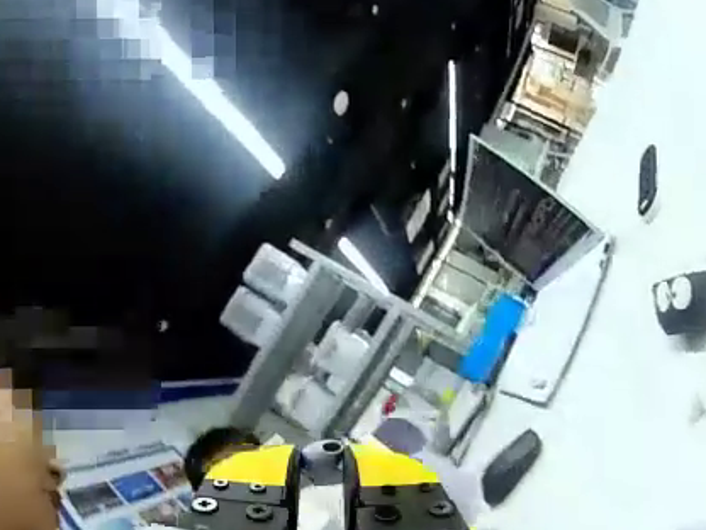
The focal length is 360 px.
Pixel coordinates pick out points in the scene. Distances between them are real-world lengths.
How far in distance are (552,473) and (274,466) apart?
0.305 meters

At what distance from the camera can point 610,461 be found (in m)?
0.185

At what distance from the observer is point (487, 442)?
0.527m

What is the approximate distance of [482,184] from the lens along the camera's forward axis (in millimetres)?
591

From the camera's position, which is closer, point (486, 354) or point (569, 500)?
point (569, 500)

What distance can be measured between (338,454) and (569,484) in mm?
245

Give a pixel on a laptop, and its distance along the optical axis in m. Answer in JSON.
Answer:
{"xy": [523, 216], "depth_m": 0.560}

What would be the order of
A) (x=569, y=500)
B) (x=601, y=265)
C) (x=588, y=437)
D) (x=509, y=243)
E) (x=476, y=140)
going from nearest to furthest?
(x=569, y=500) → (x=588, y=437) → (x=601, y=265) → (x=476, y=140) → (x=509, y=243)

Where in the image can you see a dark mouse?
[649, 180]

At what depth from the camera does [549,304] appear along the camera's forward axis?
0.596m

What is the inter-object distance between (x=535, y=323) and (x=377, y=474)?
0.663 meters

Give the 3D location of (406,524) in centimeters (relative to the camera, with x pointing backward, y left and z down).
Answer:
(-6.1, -1.2, 5.5)

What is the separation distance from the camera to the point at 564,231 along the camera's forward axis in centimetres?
48.7

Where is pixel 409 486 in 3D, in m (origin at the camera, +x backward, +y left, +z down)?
(-0.078, -0.015, 0.056)

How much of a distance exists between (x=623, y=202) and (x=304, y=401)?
2.184 meters

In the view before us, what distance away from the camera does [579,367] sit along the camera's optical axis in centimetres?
34.8

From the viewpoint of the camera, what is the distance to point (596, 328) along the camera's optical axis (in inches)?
13.89

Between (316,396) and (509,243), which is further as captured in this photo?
(316,396)

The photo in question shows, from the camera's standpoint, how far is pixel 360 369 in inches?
81.53
